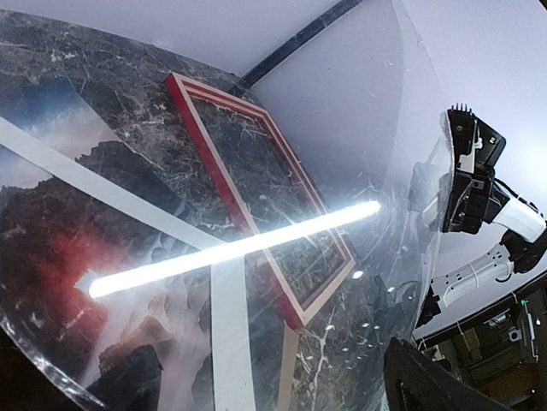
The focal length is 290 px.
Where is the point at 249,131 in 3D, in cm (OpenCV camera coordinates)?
(-3.6, -16.0, 61.2)

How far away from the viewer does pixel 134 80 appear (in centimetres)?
37.1

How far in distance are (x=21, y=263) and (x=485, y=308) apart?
1030 mm

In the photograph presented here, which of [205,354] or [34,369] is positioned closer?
[34,369]

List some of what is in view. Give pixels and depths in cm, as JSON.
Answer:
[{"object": "sheet", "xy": [359, 128], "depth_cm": 77.6}]

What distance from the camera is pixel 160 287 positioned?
0.781ft

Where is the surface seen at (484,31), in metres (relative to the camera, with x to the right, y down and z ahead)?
(0.624, -0.501, 0.571)

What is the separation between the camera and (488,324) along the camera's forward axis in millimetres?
676

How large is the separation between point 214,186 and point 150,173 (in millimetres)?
113

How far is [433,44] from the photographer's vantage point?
647 millimetres

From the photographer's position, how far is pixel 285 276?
405 millimetres

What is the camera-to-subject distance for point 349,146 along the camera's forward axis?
79.6cm

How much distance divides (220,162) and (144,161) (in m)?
0.12

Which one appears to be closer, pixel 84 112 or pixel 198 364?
pixel 198 364

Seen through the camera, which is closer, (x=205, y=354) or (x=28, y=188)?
(x=28, y=188)

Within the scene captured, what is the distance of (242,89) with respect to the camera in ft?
2.44

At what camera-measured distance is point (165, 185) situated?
307 mm

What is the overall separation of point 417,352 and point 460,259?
83.8cm
